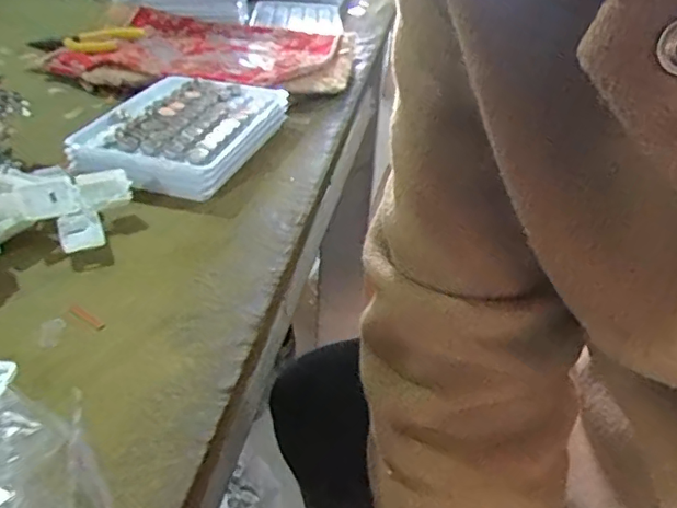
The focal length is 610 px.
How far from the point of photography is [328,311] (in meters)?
0.560

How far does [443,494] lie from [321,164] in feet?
0.708

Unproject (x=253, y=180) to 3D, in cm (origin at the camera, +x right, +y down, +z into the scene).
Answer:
(-5.2, -4.6, 37.8)

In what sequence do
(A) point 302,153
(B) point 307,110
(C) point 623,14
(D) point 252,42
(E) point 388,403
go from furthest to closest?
1. (D) point 252,42
2. (B) point 307,110
3. (A) point 302,153
4. (E) point 388,403
5. (C) point 623,14

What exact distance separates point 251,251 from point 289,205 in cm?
4.9

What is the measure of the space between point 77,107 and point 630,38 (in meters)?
0.430

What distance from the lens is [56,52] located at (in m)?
0.519

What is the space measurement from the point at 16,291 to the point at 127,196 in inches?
3.07

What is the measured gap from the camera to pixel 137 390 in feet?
0.766

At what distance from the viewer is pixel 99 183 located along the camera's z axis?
32.3cm

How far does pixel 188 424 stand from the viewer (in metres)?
0.220

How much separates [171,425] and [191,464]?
0.019m

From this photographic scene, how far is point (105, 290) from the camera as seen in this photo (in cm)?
27.9

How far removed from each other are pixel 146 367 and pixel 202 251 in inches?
3.34

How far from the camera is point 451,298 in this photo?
259 mm

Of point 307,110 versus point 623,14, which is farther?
point 307,110

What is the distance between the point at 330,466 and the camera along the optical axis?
2.200ft

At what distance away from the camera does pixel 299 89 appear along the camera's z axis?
0.473 meters

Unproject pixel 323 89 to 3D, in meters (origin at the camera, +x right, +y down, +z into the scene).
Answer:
(-0.012, -0.132, 0.489)

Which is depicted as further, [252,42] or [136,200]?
[252,42]

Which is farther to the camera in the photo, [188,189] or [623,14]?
[188,189]

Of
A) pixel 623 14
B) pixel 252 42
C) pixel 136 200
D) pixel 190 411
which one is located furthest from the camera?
pixel 252 42

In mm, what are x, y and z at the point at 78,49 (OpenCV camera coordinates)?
(-223, -175, 526)
